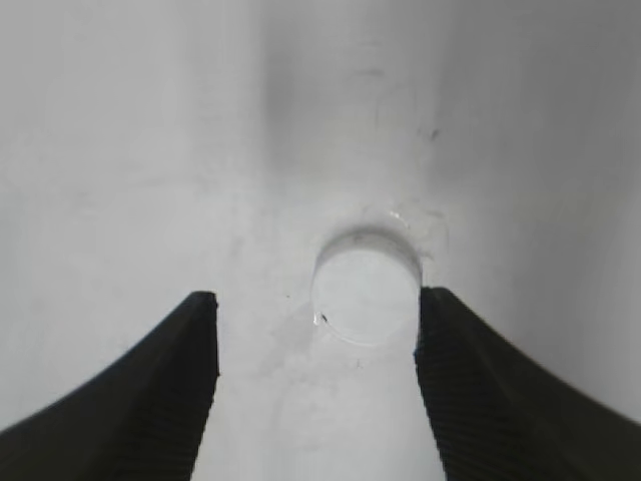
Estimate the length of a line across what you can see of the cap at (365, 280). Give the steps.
Actual size ~ 4.0 cm
Endpoints: (362, 343), (369, 232)
Size in the image = sqrt((369 - 362)**2 + (343 - 232)**2) = 111 px
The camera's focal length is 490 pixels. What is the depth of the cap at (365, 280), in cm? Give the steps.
Depth = focal length * actual size / size in the image = 490 * 4.0 / 111 = 17.7 cm
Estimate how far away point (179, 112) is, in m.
0.161
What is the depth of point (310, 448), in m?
0.206
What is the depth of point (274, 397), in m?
0.199
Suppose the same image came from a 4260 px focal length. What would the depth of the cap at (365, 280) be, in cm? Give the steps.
Depth = focal length * actual size / size in the image = 4260 * 4.0 / 111 = 153.5 cm
